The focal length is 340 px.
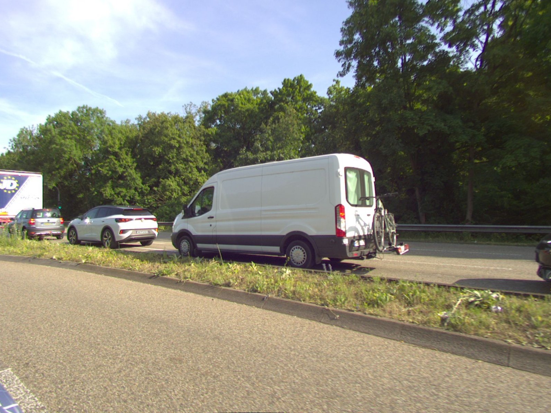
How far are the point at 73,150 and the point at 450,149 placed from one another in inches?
1584

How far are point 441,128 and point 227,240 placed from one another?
13.0 m

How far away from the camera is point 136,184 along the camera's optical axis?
126ft

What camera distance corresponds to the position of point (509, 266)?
7804 millimetres

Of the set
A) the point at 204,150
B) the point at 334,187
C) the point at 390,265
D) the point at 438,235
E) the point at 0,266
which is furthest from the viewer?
the point at 204,150

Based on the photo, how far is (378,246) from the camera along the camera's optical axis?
7.05 m

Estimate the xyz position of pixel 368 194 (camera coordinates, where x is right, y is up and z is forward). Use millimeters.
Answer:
(2058, 261, 7763)

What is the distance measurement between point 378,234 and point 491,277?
6.89ft

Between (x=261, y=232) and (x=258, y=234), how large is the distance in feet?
0.40

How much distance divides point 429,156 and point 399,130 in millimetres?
4043

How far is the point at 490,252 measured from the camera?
1127 cm

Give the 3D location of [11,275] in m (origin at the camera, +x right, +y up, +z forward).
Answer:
(-6.49, -1.66, 8.08)

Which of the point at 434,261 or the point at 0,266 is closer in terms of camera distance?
the point at 434,261

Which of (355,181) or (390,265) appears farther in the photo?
(390,265)

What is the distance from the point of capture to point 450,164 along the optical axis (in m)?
19.9

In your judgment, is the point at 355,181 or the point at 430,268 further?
the point at 430,268

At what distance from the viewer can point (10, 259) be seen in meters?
10.2

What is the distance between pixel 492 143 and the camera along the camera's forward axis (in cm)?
1904

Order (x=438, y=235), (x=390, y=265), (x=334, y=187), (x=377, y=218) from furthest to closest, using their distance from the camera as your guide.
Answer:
1. (x=438, y=235)
2. (x=390, y=265)
3. (x=377, y=218)
4. (x=334, y=187)

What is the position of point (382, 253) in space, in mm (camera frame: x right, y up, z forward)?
(2066, -882, 6794)

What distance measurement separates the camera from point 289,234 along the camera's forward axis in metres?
7.50

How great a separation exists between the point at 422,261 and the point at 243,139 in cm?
4554

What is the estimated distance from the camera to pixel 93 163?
43883mm
